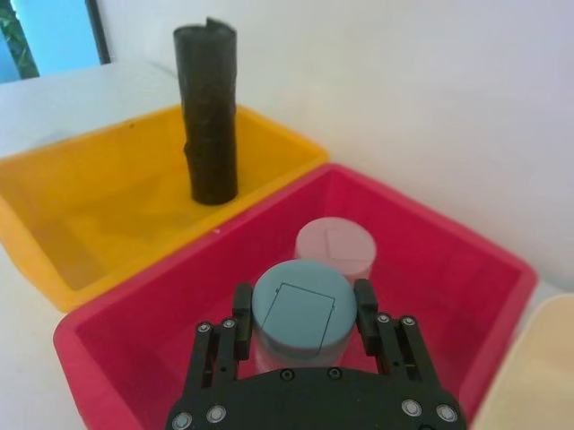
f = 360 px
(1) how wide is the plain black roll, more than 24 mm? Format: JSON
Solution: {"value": true}
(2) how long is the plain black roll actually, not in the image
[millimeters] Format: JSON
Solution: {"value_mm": 162}
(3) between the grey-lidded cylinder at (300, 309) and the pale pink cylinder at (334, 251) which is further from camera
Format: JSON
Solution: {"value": "pale pink cylinder"}
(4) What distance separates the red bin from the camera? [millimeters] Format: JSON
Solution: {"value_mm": 271}
